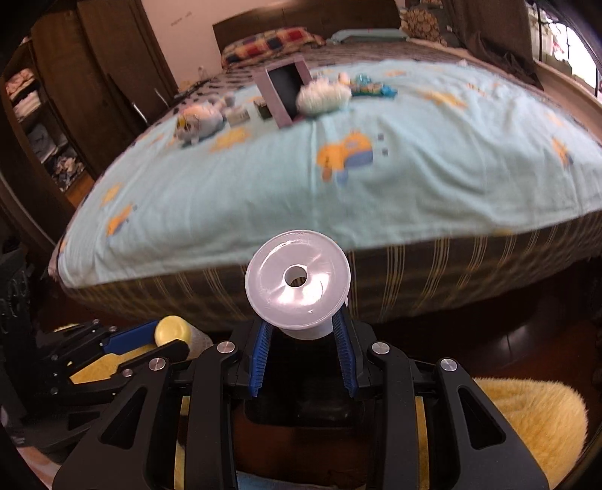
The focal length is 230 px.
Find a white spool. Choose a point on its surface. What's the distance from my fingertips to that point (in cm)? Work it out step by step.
Where the fingertips would meet: pixel (301, 312), depth ≈ 12.9 cm
White spool: pixel (301, 312), depth ≈ 9.5 cm
Forward = object depth − fingertip depth = 9.5 − 12.9 = -3.4 cm
Right of the fingertips ≈ 0.0 cm
Down from the fingertips ≈ -1.0 cm
Straight-line distance = √(forward² + right² + down²) = √((-3.4)² + 0.0² + (-1.0)²) = 3.5 cm
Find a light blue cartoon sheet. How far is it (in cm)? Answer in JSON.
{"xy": [467, 152], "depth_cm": 14.7}
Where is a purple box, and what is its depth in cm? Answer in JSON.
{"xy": [278, 80], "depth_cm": 21.3}
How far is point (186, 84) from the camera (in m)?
1.531
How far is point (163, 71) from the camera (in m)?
1.340
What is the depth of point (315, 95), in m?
0.213
